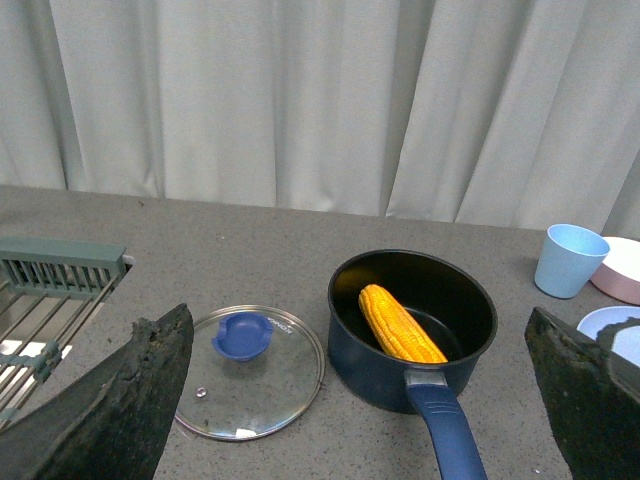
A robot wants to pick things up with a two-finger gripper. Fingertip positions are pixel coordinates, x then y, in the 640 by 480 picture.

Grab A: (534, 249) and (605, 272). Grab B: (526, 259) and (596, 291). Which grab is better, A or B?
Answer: A

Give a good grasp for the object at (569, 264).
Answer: [[535, 244], [605, 271]]

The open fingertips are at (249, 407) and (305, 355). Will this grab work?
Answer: No

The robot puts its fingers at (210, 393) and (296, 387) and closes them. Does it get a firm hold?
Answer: No

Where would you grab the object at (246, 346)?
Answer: [[204, 361], [283, 351]]

